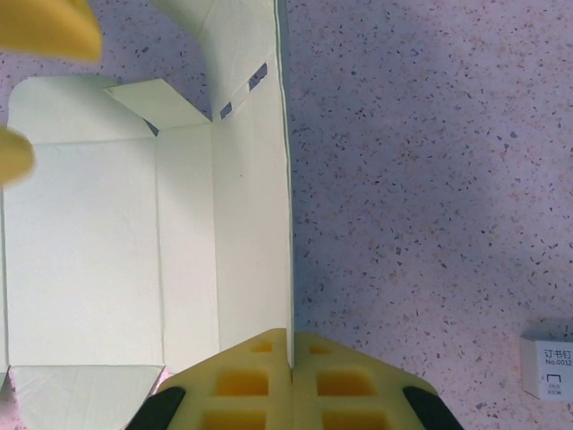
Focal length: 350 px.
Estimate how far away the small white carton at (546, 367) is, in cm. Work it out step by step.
Physical size ≈ 3.0 cm
Edge pixels: (546, 340), (546, 399)
Apparent size = 399 - 340 = 59 px
Distance = focal length × physical size / apparent size = 350 × 3.0 / 59 = 17.8 cm
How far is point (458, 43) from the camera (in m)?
0.23
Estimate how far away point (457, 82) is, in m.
0.23
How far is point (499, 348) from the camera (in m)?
0.20
